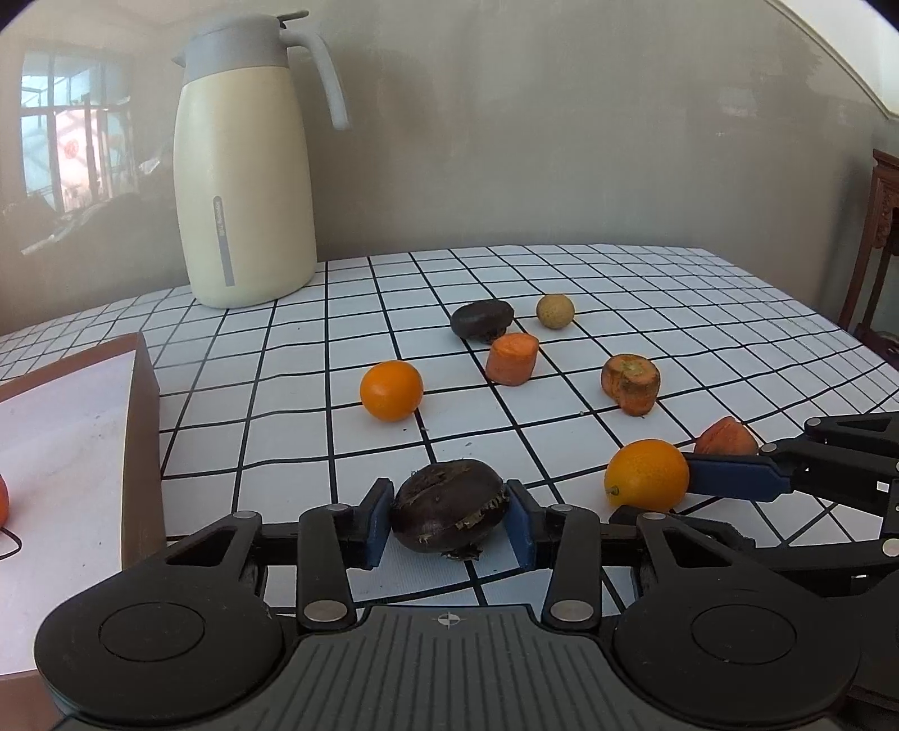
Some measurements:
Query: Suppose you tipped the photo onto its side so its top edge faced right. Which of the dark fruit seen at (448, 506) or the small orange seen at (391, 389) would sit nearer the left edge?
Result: the dark fruit
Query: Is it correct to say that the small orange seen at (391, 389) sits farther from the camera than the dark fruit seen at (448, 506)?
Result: yes
